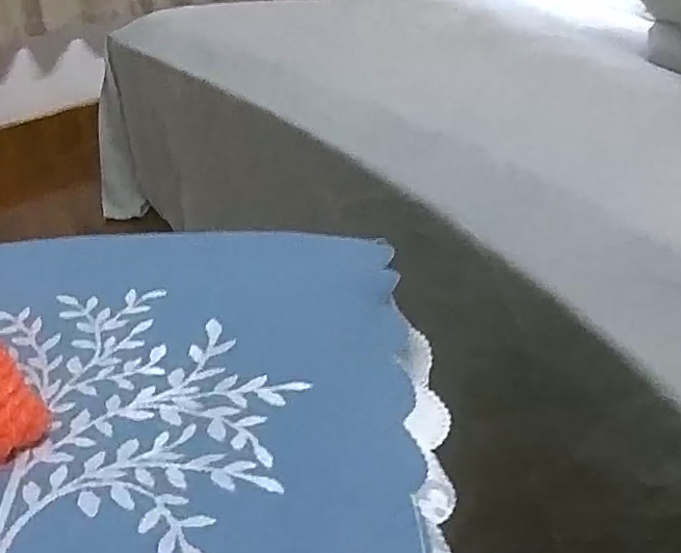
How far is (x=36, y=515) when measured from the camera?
19.7cm

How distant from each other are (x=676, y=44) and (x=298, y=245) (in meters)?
1.363

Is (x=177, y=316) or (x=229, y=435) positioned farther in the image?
(x=177, y=316)

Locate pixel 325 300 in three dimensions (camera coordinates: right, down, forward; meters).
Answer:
(-0.007, 0.012, 0.319)

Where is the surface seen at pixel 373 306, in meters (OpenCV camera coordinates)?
(0.016, 0.014, 0.316)

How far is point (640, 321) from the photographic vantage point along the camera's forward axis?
426 mm

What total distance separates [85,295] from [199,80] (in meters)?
0.794

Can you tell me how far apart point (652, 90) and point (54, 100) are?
173.5cm

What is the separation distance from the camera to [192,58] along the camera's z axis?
3.646 ft

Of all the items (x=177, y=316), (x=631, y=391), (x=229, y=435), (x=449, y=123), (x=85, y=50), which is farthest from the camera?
(x=85, y=50)

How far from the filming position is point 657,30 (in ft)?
4.439

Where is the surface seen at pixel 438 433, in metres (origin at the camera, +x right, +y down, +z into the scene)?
(0.043, 0.065, 0.266)

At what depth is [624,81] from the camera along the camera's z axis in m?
1.044

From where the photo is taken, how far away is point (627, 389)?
410 mm

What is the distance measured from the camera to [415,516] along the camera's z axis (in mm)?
219

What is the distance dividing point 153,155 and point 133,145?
0.167 m

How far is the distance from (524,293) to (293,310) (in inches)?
9.80

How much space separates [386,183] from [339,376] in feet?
1.299

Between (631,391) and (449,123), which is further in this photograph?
(449,123)

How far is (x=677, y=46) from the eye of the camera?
4.220ft

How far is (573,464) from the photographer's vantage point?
465 millimetres

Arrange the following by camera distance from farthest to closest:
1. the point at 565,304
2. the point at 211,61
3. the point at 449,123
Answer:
the point at 211,61
the point at 449,123
the point at 565,304

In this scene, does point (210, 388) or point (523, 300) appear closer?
point (210, 388)
